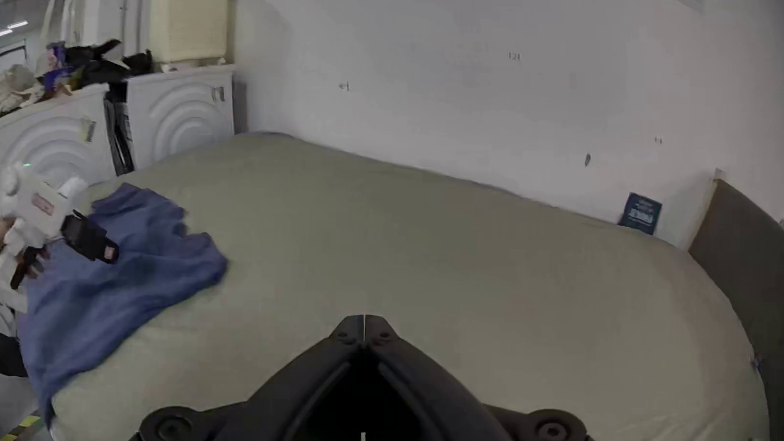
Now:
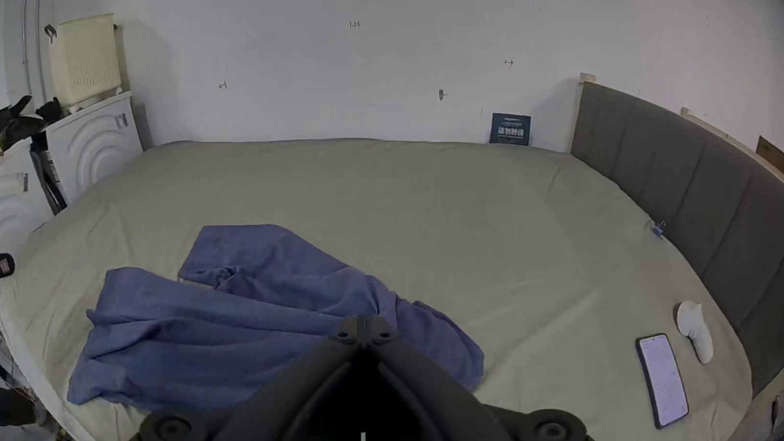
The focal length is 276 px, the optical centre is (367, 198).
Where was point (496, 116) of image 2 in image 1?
[632, 196]
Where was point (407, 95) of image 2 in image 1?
[553, 152]
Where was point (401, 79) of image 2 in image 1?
[551, 133]
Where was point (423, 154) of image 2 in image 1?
[564, 226]
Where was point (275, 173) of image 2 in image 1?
[404, 211]
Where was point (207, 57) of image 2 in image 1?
[332, 51]
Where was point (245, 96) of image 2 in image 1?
[368, 105]
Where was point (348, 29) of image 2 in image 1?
[505, 60]
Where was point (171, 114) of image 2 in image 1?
[275, 102]
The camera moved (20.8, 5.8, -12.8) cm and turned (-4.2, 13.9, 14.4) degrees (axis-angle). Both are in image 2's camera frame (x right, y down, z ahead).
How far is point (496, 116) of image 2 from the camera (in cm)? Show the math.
Match in image 1: (632, 196)
Lens distortion: too large to triangulate
Estimated depth ≈ 102.9 cm
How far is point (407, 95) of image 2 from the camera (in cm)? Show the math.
Match in image 1: (553, 152)
Lens distortion: too large to triangulate
Estimated depth ≈ 104.8 cm
